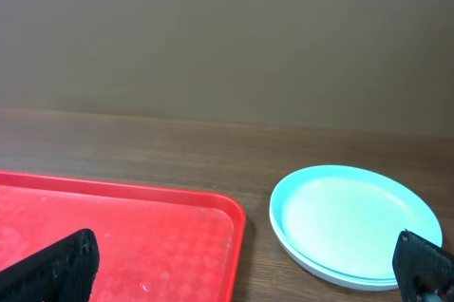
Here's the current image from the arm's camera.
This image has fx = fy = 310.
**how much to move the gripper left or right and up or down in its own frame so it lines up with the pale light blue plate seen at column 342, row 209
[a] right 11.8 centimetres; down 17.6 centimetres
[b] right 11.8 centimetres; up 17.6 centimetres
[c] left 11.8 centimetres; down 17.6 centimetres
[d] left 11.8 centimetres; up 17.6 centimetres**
[a] right 11.8 centimetres; down 17.6 centimetres

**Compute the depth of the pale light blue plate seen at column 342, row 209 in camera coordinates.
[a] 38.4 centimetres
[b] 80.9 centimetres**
[a] 38.4 centimetres

